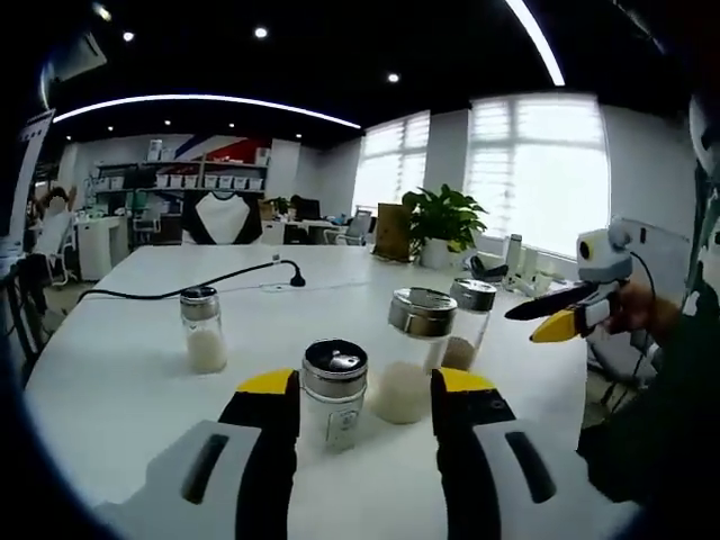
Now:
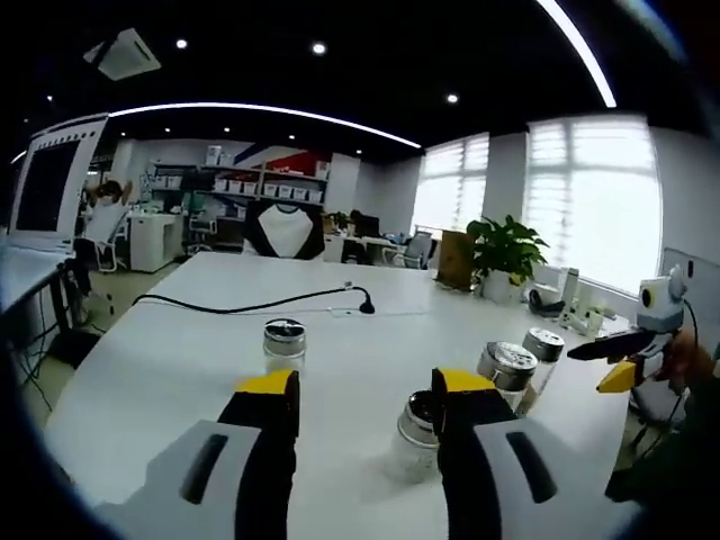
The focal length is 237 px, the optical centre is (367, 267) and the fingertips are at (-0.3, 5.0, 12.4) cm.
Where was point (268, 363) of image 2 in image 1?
[187, 332]
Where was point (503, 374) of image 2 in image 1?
[416, 317]
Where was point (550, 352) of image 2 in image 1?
[481, 301]
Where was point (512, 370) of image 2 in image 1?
[426, 312]
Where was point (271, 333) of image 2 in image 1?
[184, 298]
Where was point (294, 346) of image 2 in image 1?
[206, 310]
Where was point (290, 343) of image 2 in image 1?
[203, 307]
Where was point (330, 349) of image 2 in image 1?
[257, 321]
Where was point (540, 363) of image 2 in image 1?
[468, 311]
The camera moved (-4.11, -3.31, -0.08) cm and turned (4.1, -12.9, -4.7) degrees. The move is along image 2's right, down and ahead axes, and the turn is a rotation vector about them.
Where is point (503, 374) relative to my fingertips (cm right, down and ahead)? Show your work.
Same point in image 1: (416, 317)
Lens distortion: too large to triangulate
Estimated depth ≈ 15.1 cm
Right of the camera ≈ 10.8 cm
Down from the camera ≈ 8.5 cm
Offset = (right, down, depth) - fingertips = (10.8, 8.5, 15.1) - (-0.3, 5.0, 12.4) = (11.1, 3.5, 2.7) cm
Is that point where the fingertips would close? no
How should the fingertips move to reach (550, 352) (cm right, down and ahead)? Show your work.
Same point in image 1: (481, 301)
Lens distortion: too large to triangulate
Estimated depth ≈ 18.9 cm
Right of the camera ≈ 20.1 cm
Down from the camera ≈ 9.4 cm
Offset = (right, down, depth) - fingertips = (20.1, 9.4, 18.9) - (-0.3, 5.0, 12.4) = (20.4, 4.4, 6.5) cm
Is that point where the fingertips would close? no
